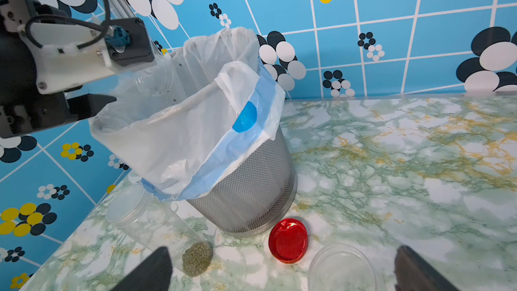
### Reading the image from its left edge, does the jar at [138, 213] come later than the red lid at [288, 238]?
A. yes B. no
B

### Relative to the jar, is a leftward gripper move in the camera view a move toward or away from it?
A. toward B. away from
A

